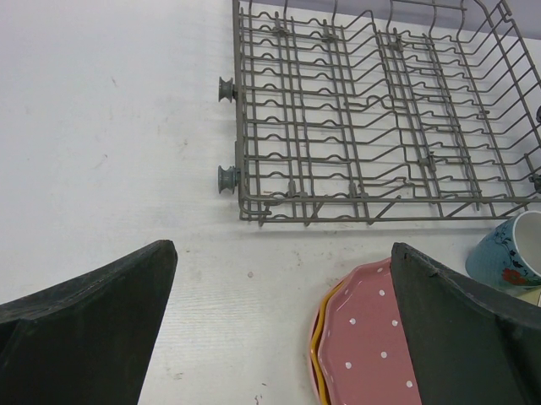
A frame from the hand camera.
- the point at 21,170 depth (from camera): 43.6 centimetres
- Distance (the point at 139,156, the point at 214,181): 9.8 centimetres
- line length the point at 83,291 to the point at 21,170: 42.1 centimetres
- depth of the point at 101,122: 47.7 centimetres
